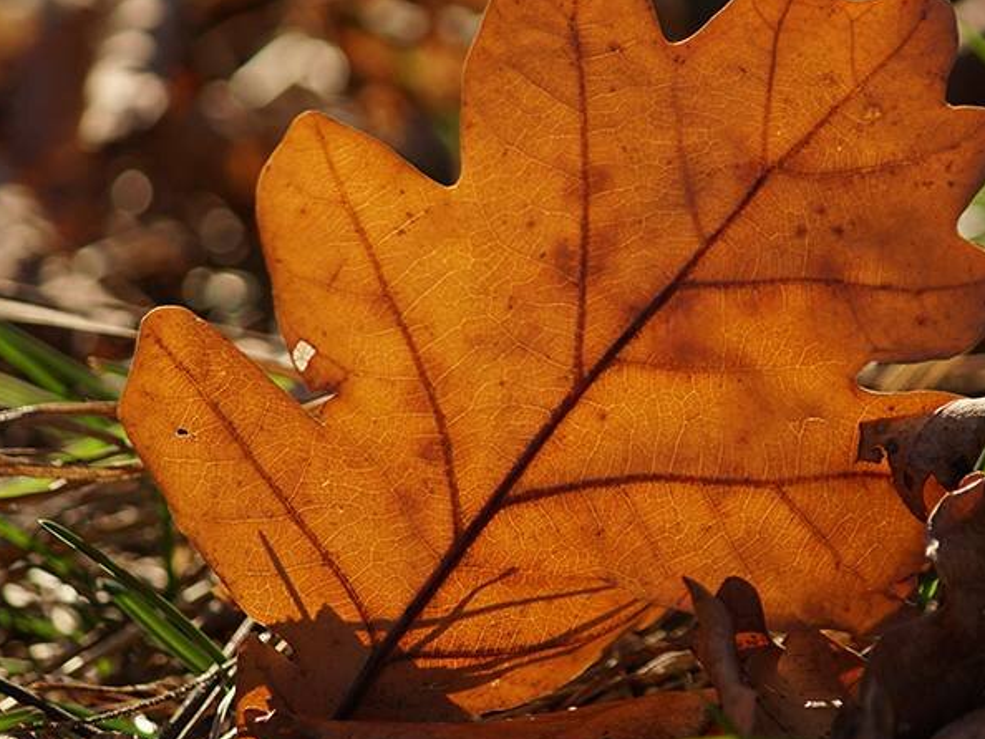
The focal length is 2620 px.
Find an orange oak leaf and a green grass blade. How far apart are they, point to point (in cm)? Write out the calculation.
Orange oak leaf: at (586, 340), depth ≈ 27.1 cm
Green grass blade: at (148, 607), depth ≈ 29.5 cm
Offset in the image plane ≈ 5.7 cm
Depth offset = 29.5 - 27.1 = 2.4 cm
Distance = √(offset in the image plane² + depth offset²) = √(5.7² + 2.4²) = 6.2 cm
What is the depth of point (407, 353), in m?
0.27
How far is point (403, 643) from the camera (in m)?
0.27
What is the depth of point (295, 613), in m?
0.27
